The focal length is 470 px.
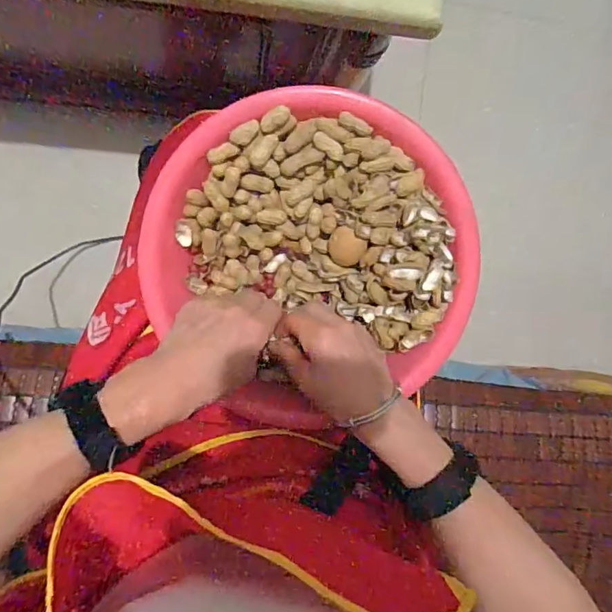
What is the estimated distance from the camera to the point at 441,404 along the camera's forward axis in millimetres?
584

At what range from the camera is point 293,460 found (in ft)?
1.140

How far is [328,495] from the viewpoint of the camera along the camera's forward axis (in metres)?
0.334

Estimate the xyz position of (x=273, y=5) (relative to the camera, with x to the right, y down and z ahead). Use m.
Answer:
(-0.031, -0.289, 0.439)

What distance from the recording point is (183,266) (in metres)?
0.403

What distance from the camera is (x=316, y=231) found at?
40.8 cm

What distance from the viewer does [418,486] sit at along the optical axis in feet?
1.102

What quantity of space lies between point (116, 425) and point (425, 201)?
0.282 metres

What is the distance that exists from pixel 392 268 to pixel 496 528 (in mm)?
205

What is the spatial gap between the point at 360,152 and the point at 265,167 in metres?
0.078

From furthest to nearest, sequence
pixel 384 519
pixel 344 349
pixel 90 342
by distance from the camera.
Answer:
pixel 90 342 > pixel 344 349 > pixel 384 519

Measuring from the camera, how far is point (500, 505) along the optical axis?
14.04 inches

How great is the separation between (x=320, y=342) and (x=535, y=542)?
20.4 cm

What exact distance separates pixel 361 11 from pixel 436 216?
0.228 meters

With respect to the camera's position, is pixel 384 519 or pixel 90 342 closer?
pixel 384 519

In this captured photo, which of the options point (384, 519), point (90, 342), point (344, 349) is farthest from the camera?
point (90, 342)

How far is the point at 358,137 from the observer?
1.188 feet

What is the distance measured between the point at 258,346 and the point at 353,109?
203 millimetres

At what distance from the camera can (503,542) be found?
1.119 feet

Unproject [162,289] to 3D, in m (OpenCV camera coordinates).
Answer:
(-0.118, -0.014, 0.385)

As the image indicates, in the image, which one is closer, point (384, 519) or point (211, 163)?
point (384, 519)

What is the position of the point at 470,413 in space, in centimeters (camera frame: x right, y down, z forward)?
(19.7, 12.8, 57.1)

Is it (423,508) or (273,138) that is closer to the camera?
(423,508)
